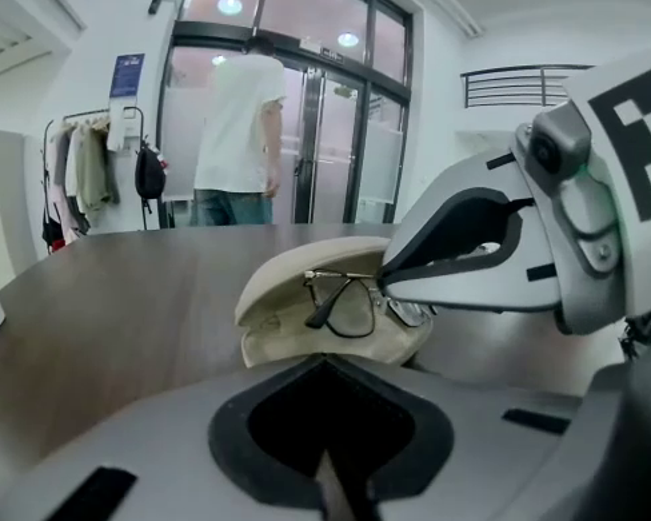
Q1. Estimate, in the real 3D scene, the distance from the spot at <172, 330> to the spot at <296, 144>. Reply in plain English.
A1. About 2.56 m apart.

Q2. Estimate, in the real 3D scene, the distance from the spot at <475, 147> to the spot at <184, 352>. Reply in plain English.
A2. About 5.27 m apart.

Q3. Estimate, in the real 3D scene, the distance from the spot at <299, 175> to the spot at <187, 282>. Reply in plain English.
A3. About 2.43 m apart.

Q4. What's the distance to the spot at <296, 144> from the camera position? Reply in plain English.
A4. It's roughly 2.24 m from the lens.

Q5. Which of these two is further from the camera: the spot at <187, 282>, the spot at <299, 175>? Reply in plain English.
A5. The spot at <299, 175>, I'd say.

